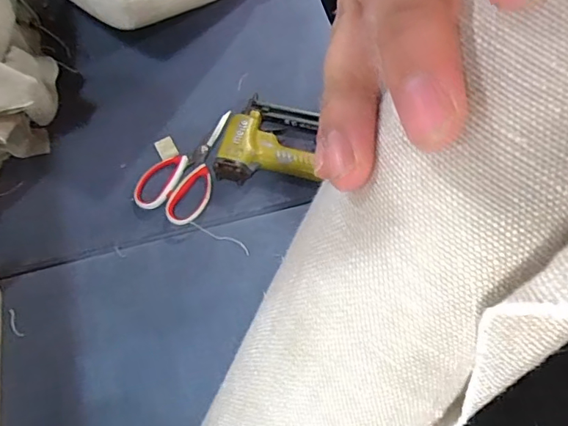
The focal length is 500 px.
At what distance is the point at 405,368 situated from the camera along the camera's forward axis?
134 mm

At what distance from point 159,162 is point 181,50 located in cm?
21.4

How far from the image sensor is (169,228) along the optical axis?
27.21 inches

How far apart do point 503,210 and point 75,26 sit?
84.7 cm

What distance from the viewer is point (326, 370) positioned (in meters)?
0.145

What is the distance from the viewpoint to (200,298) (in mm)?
669

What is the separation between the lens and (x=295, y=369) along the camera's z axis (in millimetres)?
153

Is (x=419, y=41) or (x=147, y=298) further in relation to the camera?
(x=147, y=298)

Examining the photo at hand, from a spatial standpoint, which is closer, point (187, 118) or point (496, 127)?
point (496, 127)

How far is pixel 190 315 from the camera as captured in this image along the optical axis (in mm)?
662

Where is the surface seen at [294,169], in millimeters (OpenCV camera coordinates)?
(15, -61, 694)

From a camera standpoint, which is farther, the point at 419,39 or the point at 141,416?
the point at 141,416

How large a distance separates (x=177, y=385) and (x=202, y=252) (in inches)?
6.80

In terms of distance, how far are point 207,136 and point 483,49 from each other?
25.99 inches

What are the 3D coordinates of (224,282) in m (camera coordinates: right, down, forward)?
(-0.080, 0.094, 0.676)

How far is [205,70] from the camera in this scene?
789 millimetres

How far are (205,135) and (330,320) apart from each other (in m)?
0.640

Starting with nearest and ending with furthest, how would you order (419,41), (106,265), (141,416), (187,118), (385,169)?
1. (419,41)
2. (385,169)
3. (141,416)
4. (106,265)
5. (187,118)

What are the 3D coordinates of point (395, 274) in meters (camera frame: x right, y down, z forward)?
(0.028, 0.015, 0.126)

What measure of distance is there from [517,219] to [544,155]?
0.58 inches

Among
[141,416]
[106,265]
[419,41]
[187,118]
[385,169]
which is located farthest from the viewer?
[187,118]

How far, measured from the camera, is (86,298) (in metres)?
0.665

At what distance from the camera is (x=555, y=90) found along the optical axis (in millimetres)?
103
